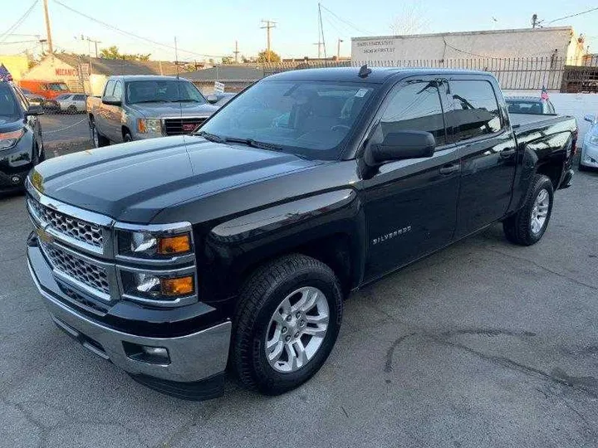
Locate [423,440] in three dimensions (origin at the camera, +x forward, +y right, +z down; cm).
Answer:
(256, 66, 116)

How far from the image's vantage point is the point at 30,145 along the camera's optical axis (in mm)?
7305

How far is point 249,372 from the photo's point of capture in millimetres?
2646

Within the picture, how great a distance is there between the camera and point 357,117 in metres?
3.25

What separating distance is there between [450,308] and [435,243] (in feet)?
1.97

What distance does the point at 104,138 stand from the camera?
11.6m

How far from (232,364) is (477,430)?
4.59 feet

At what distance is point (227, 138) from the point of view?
11.9 feet

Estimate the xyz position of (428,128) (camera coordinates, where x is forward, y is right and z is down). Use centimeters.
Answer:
(370, 100, -74)

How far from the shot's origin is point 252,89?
168 inches

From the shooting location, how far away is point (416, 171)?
11.5 feet

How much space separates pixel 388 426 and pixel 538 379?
115cm

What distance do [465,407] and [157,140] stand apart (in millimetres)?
2859

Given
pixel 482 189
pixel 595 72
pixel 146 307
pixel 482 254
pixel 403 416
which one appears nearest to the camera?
pixel 146 307

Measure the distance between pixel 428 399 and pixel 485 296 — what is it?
171cm

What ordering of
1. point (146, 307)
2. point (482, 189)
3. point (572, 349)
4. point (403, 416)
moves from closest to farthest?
point (146, 307) → point (403, 416) → point (572, 349) → point (482, 189)

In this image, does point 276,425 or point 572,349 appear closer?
point 276,425

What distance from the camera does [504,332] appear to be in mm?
3693

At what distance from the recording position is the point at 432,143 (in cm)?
298

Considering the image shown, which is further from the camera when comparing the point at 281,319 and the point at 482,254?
the point at 482,254

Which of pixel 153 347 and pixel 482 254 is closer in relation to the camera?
pixel 153 347

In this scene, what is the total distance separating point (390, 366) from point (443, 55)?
2524 centimetres

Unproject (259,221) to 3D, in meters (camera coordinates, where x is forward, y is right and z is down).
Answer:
(2.52, -0.21, -0.01)
